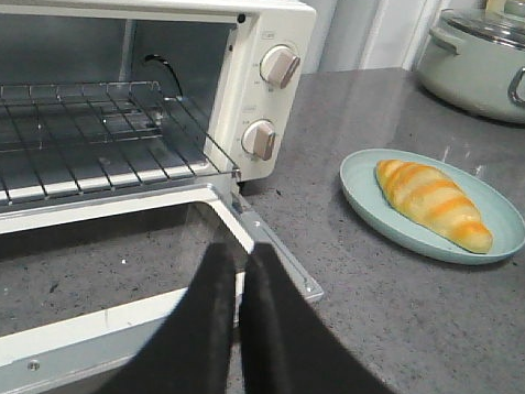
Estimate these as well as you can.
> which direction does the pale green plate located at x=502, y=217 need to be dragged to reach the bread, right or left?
left
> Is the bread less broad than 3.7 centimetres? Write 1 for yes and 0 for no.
0
